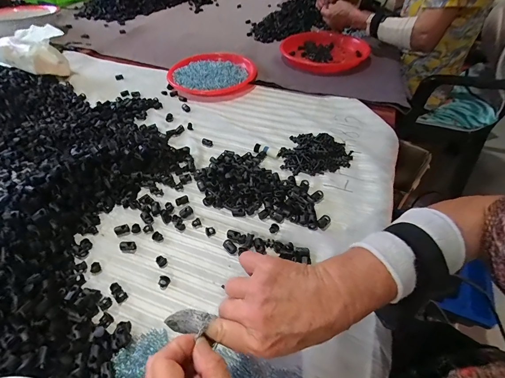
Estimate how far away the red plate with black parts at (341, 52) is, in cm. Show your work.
Opposite edges: (280, 52), (370, 52)
Physical size ≈ 22.4 cm
Apparent size = 370 − 280 = 90 px
Focal length ≈ 280 px
Depth = focal length × physical size ÷ apparent size = 280 × 22.4 ÷ 90 = 69.7 cm
